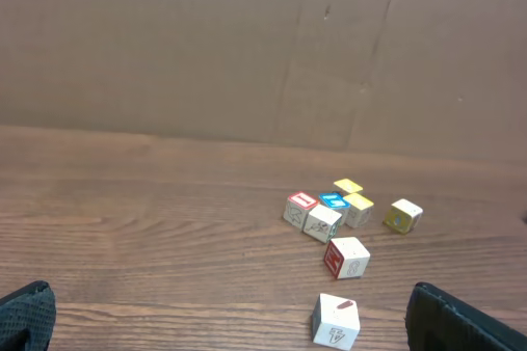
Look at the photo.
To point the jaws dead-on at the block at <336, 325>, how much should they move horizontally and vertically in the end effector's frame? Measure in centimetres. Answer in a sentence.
The alignment correction needed for the block at <336, 325> in the end effector's frame is 8.6 cm right and 14.5 cm down.
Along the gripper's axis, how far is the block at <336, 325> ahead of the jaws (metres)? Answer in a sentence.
The along-axis distance from the fingertips to the block at <336, 325> works out to 0.116 m.
